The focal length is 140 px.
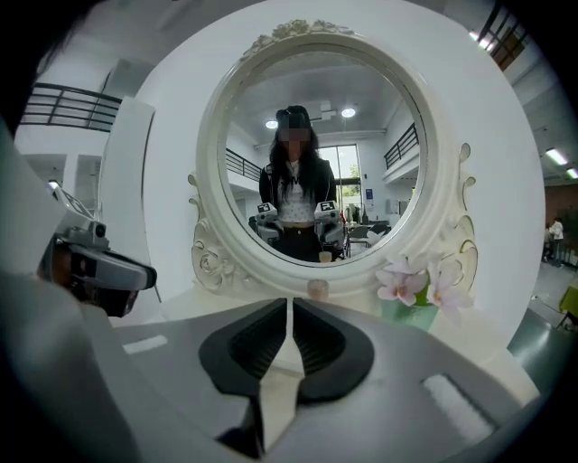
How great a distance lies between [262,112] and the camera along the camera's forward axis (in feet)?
11.514

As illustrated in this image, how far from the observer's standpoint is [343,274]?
0.212 meters

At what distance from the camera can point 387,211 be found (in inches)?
201.12

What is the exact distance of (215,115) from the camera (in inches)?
10.11

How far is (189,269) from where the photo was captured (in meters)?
0.410

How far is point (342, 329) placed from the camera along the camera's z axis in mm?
54

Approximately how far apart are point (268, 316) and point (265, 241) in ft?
0.738

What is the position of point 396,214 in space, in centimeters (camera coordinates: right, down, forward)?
(460.1, -67.8, 492.9)

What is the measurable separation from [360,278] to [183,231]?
0.530 meters

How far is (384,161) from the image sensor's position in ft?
15.950

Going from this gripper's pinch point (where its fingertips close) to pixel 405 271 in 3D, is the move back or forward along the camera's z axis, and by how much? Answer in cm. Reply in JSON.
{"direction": "forward", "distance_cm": 2.0}

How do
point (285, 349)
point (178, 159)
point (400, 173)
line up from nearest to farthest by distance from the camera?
1. point (285, 349)
2. point (178, 159)
3. point (400, 173)

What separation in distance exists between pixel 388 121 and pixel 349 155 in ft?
7.184

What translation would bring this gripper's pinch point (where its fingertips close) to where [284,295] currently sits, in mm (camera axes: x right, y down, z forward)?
(-3, 70, 139)

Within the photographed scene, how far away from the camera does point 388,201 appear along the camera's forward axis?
504.0 centimetres

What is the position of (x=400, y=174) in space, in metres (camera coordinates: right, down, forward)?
(3.911, -1.988, 3.808)

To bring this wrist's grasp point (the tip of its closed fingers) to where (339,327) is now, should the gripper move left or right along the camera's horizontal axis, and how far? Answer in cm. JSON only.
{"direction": "right", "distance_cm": 3.1}

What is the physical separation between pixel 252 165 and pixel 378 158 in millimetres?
5402

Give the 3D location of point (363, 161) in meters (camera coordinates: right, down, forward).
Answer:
(3.274, -3.053, 5.210)

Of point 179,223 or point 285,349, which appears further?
point 179,223

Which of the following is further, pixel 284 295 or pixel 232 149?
pixel 232 149

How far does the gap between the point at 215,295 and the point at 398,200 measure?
678.8cm

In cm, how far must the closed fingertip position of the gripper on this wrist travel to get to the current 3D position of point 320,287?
8.6

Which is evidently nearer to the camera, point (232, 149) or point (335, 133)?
point (232, 149)

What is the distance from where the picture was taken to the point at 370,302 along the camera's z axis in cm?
19.3

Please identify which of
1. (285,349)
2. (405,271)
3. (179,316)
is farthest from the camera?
(179,316)

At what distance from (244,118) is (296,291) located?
5340 millimetres
